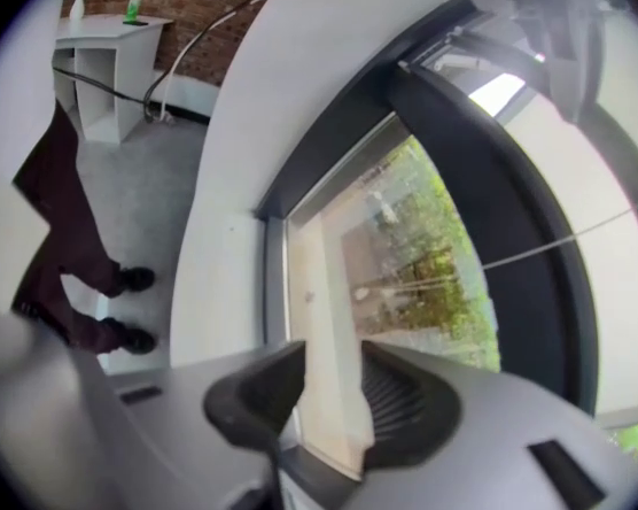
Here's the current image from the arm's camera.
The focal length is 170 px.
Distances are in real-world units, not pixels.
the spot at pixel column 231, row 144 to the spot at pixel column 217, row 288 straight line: 45.9 centimetres
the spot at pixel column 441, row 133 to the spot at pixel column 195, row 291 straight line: 70.9 centimetres
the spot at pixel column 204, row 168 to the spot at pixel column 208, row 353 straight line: 59.1 centimetres
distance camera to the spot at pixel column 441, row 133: 17.5 centimetres
